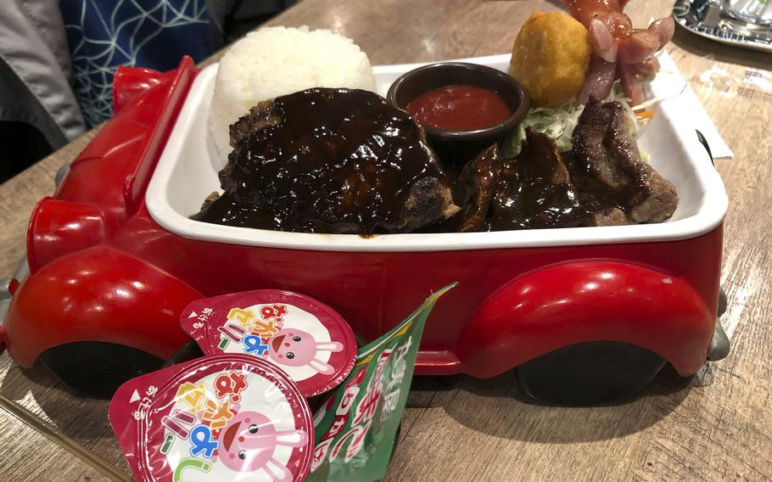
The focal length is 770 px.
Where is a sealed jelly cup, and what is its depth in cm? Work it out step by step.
Position in the image: (276, 333)
Edges: (185, 308), (355, 355)
Span in pixels = √((355 - 185)² + (355 - 308)²) = 176 px
Real span ≈ 6.5 cm
Depth = focal length × real span / span in pixels = 770 × 6.5 / 176 = 28.4 cm
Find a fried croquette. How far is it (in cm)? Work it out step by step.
Position in the image: (551, 58)
Edges: (546, 106), (555, 12)
Span in pixels = √((555 - 546)² + (106 - 12)²) = 94 px
Real span ≈ 4.3 cm
Depth = focal length × real span / span in pixels = 770 × 4.3 / 94 = 35.2 cm
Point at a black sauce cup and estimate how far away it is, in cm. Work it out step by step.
Position in the image: (462, 75)
Edges: (389, 87), (522, 120)
Span in pixels = √((522 - 389)² + (120 - 87)²) = 137 px
Real span ≈ 6.3 cm
Depth = focal length × real span / span in pixels = 770 × 6.3 / 137 = 35.4 cm
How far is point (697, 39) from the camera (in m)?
0.51
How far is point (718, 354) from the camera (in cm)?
31.4
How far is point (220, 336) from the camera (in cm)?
28.4
